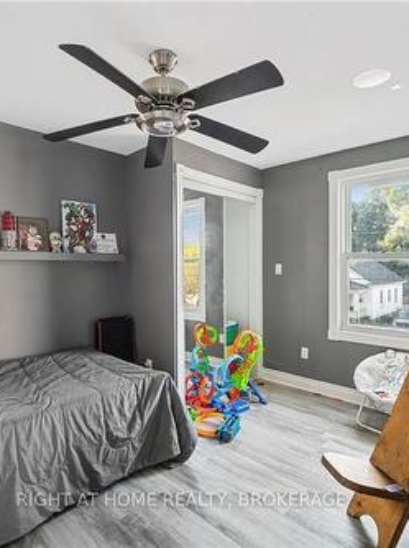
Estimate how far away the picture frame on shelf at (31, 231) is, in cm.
293.2
